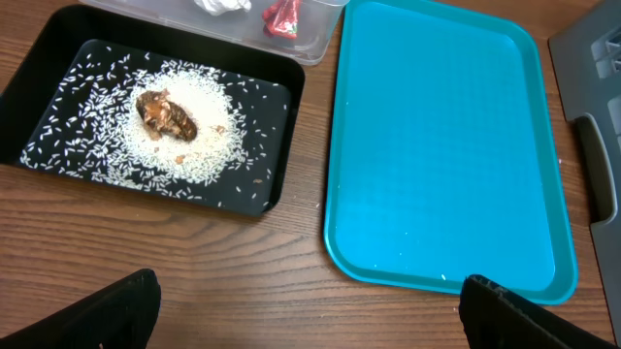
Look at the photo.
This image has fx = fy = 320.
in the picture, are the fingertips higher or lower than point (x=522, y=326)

higher

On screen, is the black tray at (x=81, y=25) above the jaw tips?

yes

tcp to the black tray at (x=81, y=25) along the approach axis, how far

~12.2 inches

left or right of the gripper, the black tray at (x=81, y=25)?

left

